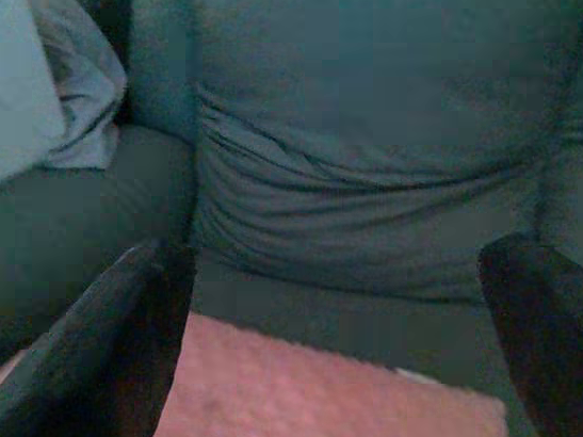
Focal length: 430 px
hey which is further back, the pink pillow at (305, 411) or the point at (282, 142)
The point at (282, 142).
How far does the camera sit from the point at (269, 382)? A rough figure will do.
0.33 meters.
Quick check: how far is the point at (569, 65) from the pink pillow at (305, 411)? A rough figure will do.
0.47 meters.
Next: the point at (320, 402) or the point at (522, 221), which is closer to the camera?
The point at (320, 402).
i need the depth for the point at (16, 273)
A rough figure will do.
0.45 meters.
Where along the depth axis is the point at (467, 144), counting from the camera? A rough figure will do.
0.51 meters.
Where along the depth axis is the point at (569, 65), counting from the camera? A rough figure will do.
0.48 meters.
Distance from the point at (522, 221) to the point at (269, 382)? A rough figure will do.
0.39 meters.
